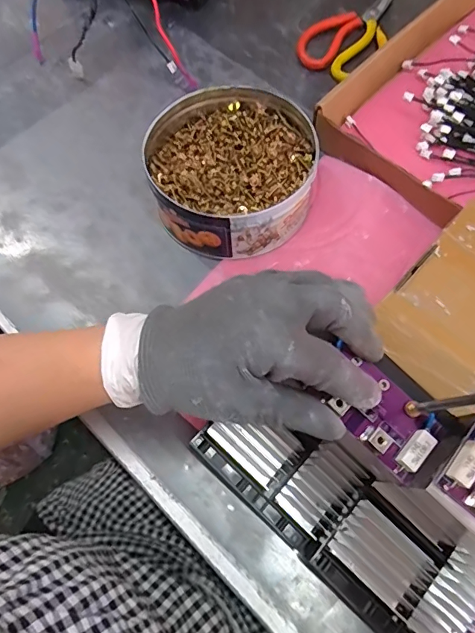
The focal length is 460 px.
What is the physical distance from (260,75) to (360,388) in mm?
417

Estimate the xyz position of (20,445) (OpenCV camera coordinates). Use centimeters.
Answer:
(-47.4, 28.2, 101.0)

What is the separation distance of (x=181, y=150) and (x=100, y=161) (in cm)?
9.0

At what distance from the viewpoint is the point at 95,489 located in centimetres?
49.4

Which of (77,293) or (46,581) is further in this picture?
(77,293)

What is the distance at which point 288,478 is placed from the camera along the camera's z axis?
32.1 cm

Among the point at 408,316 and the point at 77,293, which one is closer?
the point at 408,316

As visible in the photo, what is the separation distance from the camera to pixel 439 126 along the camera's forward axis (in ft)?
1.450

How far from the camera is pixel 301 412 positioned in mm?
248

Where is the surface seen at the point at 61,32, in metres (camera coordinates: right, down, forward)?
(-0.207, -0.333, 0.543)

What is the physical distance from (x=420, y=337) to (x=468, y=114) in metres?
0.259

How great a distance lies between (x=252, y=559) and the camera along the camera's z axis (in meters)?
0.323

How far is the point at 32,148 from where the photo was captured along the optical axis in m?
0.477

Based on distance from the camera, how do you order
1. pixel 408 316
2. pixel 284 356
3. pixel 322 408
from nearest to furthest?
pixel 284 356 < pixel 322 408 < pixel 408 316

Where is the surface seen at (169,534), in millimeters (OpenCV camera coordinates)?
(-68, 218, 464)

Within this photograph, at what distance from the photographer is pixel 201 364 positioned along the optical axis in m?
0.234

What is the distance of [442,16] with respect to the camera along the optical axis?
19.46 inches

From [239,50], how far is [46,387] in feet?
1.432

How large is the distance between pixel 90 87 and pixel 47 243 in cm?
20.5

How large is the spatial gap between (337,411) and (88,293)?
25.7cm

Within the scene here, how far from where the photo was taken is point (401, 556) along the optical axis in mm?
299

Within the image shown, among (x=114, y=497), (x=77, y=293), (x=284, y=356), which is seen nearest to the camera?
(x=284, y=356)

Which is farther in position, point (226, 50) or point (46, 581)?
point (226, 50)
